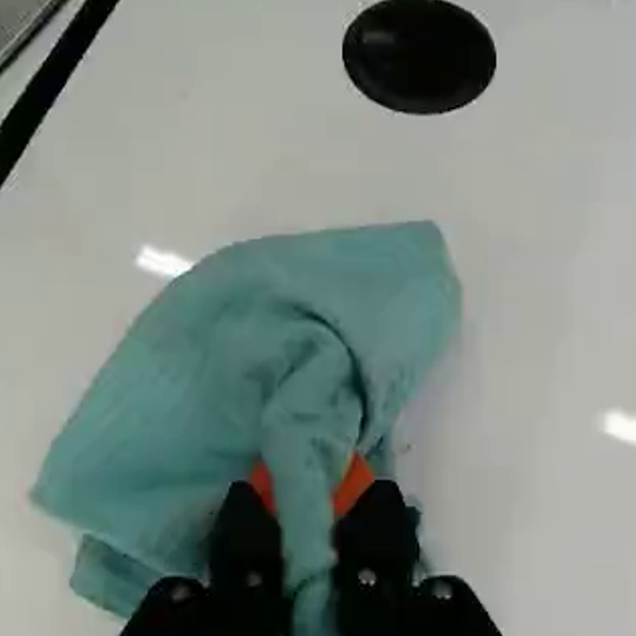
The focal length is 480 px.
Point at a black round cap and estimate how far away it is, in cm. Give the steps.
Pixel: (420, 55)
Endpoints: (343, 55), (495, 55)
Size in pixels = 495 - 343 = 152 px
Real size: about 8.9 cm
Distance from the camera = focal length * real size / size in pixels = 480 * 8.9 / 152 = 28.1 cm
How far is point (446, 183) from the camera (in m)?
0.259
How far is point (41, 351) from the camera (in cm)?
23.3
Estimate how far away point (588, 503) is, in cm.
21.2
